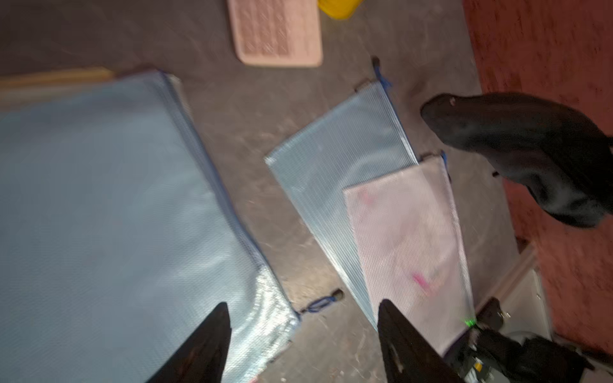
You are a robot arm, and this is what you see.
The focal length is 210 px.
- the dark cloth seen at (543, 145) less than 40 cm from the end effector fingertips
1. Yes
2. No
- 1.
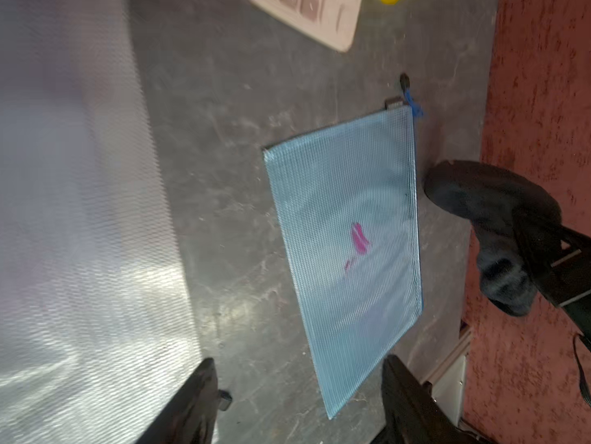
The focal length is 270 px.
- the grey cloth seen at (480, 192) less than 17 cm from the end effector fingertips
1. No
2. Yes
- 1.
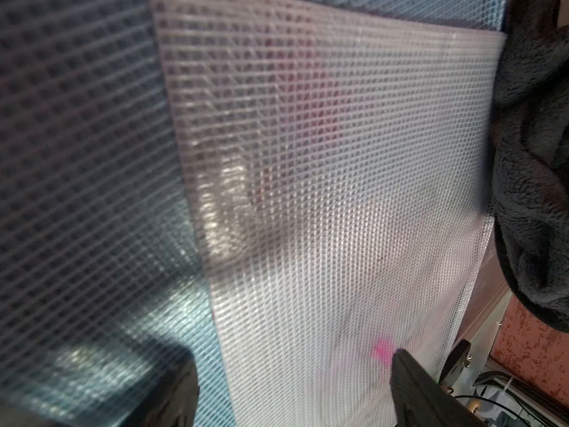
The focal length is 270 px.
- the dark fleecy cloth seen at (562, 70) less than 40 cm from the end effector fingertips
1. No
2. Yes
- 2.
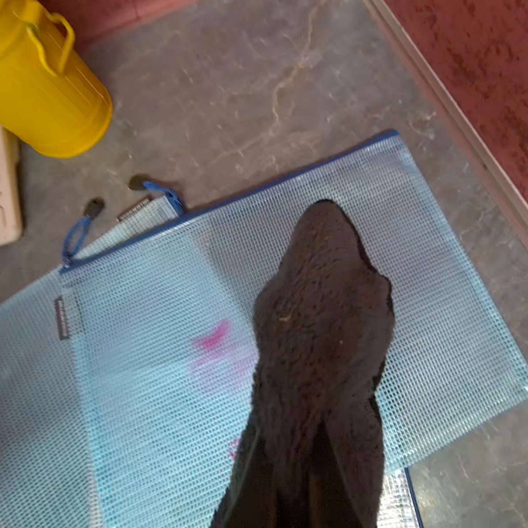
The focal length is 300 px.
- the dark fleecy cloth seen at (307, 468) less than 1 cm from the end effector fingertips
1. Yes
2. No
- 2.
